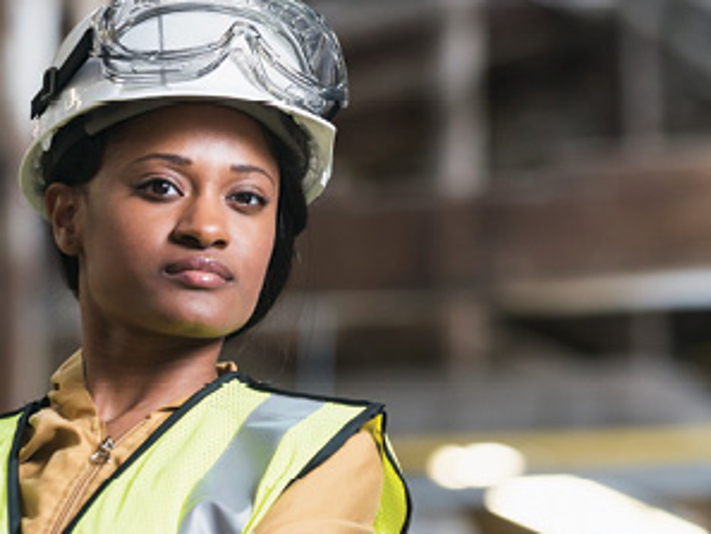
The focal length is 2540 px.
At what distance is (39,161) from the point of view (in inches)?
90.0

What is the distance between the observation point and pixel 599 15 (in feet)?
33.2

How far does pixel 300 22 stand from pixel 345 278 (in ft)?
17.6

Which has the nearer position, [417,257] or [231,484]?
[231,484]

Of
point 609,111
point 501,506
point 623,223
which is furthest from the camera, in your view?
point 609,111

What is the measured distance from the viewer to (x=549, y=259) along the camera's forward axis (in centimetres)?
722

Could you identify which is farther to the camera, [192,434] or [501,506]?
[501,506]

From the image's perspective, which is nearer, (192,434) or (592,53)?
(192,434)

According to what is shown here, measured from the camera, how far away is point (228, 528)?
2023 millimetres

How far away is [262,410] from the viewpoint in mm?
2109

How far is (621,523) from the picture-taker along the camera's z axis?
10.1 metres

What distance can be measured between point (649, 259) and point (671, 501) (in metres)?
3.15

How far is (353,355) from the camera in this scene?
449 inches

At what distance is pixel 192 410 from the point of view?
2.12 metres

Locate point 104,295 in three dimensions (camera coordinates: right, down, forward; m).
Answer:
(-0.21, 0.02, 2.17)

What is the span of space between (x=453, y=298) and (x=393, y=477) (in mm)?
5334

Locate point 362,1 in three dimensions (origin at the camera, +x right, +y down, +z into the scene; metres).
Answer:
(0.03, -1.01, 9.69)

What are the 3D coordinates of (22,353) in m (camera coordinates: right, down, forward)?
(-0.85, 0.22, 6.57)

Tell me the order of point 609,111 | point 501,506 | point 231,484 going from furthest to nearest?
point 609,111, point 501,506, point 231,484

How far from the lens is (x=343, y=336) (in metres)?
10.9

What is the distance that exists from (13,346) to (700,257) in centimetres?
188

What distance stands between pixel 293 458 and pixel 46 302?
4930mm

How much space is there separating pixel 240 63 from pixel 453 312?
25.4 feet
